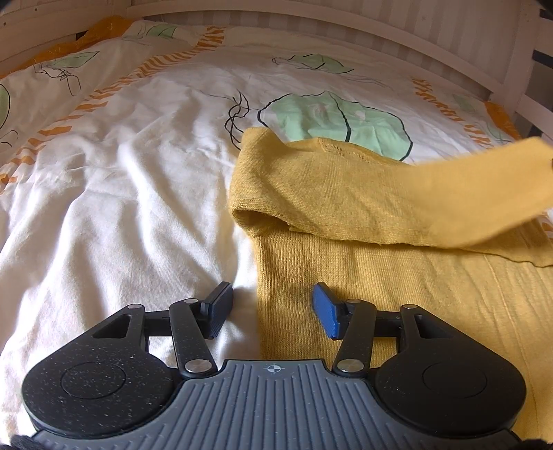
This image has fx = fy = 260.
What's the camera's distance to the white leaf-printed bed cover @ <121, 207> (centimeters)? Somewhere near 16.1 cm.
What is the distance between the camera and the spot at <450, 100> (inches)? About 28.1 in from the camera.
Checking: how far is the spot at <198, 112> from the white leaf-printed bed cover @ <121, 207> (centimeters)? It comes to 18.8 cm.
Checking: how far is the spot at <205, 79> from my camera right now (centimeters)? 41.8 cm from the camera.
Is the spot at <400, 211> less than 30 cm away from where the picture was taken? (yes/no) Yes
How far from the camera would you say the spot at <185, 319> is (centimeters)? The camera is 8.4 cm from the spot at <185, 319>.
